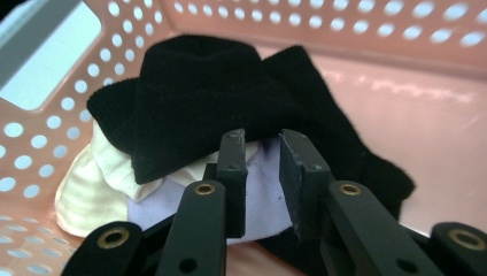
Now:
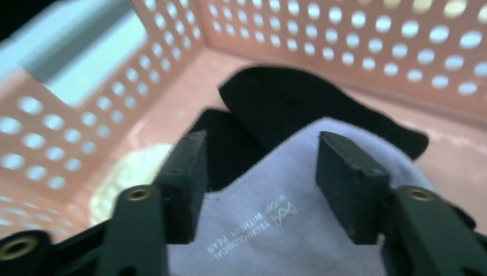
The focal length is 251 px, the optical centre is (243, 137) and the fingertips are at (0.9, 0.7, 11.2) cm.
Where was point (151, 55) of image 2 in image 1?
[111, 47]
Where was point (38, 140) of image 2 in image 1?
[3, 151]
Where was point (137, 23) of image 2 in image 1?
[89, 15]
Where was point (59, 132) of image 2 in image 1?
[22, 140]
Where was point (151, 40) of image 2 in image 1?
[108, 32]
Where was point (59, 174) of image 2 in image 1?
[31, 182]
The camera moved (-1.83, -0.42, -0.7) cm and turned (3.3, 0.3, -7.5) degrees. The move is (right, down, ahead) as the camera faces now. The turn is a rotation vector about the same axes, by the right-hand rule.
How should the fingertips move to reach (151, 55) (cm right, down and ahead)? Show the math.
Same point in image 1: (111, 47)
Lens distortion: small
Without the rotation = (111, 47) rotated by (-3.3, -0.3, 7.5) degrees = (124, 47)
Shift in x = 124 - 151 = -27 px
Pixels from centre = 124 - 243 = -119 px
Depth = (focal length * move right - pixels from centre * move ahead) / shift = (251 * (-1.83) - (-119) * (-0.7)) / (-27) = (-459.33 - 83.3) / (-27) = -542.63 / (-27) = 20.1 cm
Right of the camera = (x - centre x) * depth / focal length = (151 - 243) * 20.1 / 251 = -7.4 cm
Down from the camera = (y - centre y) * depth / focal length = (55 - 137) * 20.1 / 251 = -6.6 cm
From the fingertips = (right, down, depth) - fingertips = (-7.4, -6.6, 20.1) - (0.9, 0.7, 11.2) = (-8.3, -7.3, 8.9) cm
Between the fingers? no
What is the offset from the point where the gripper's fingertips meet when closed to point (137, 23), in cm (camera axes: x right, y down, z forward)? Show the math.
Same point in image 1: (89, 15)
Lens distortion: small
Without the rotation = (89, 15) rotated by (-3.3, -0.3, 7.5) degrees = (107, 14)
Shift in x = 107 - 137 = -30 px
Pixels from centre = 107 - 243 = -136 px
Depth = (focal length * move right - pixels from centre * move ahead) / shift = (251 * (-1.83) - (-136) * (-0.7)) / (-30) = (-459.33 - 95.2) / (-30) = -554.53 / (-30) = 18.5 cm
Right of the camera = (x - centre x) * depth / focal length = (137 - 243) * 18.5 / 251 = -7.8 cm
Down from the camera = (y - centre y) * depth / focal length = (23 - 137) * 18.5 / 251 = -8.4 cm
From the fingertips = (right, down, depth) - fingertips = (-7.8, -8.4, 18.5) - (0.9, 0.7, 11.2) = (-8.7, -9.1, 7.3) cm
Between the fingers? no
